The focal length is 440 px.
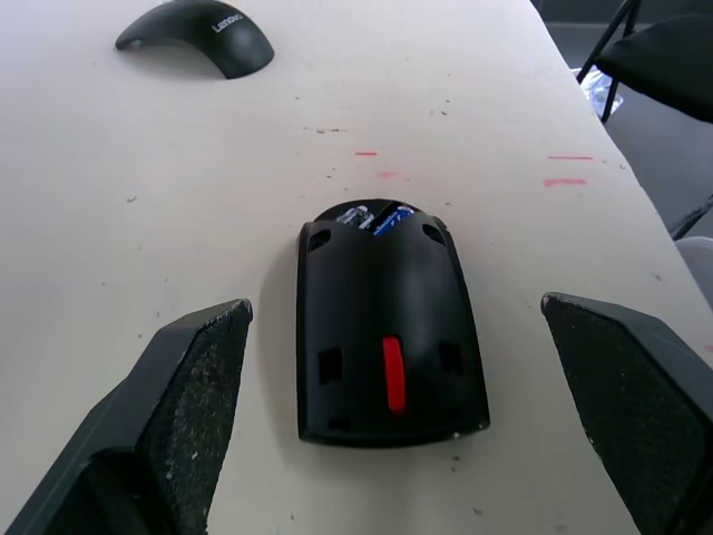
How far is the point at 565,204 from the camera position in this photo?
0.199 metres

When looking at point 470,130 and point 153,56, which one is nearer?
point 470,130

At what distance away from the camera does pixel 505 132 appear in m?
0.235

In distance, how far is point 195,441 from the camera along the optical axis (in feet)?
0.226

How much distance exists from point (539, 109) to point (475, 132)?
0.048 metres

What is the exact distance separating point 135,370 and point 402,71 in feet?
0.846

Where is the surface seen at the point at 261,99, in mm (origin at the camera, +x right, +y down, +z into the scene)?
(-57, -98, 255)

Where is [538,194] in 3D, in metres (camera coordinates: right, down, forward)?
(0.084, -0.034, 0.203)

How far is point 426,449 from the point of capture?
132 mm

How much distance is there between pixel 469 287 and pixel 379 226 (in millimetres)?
45

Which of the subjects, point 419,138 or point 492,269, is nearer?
point 492,269

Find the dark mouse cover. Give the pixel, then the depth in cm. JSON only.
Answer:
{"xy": [201, 39], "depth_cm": 26.1}

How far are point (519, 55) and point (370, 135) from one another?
0.139m

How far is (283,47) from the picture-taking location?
298 millimetres

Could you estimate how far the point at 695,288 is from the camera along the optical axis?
6.66 inches

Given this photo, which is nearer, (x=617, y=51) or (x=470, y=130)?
(x=470, y=130)

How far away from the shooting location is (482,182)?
0.683 ft

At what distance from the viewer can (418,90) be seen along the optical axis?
260mm
